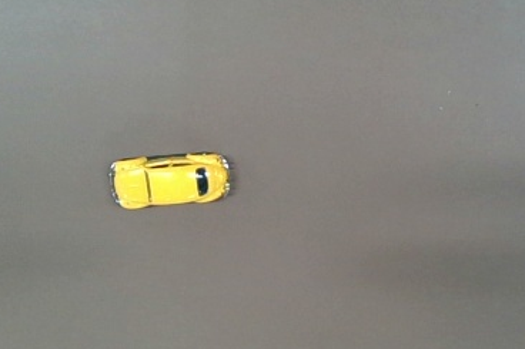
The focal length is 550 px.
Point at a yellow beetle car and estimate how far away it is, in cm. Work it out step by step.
Position in the image: (183, 178)
Edges: (112, 185), (230, 175)
Size in the image = √((230 - 112)² + (185 - 175)²) = 118 px
Physical size ≈ 10.9 cm
Depth = focal length · physical size / size in the image = 550 · 10.9 / 118 = 50.8 cm
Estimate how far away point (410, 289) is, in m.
0.55
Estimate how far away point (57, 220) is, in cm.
54.0
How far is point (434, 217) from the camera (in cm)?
54.0
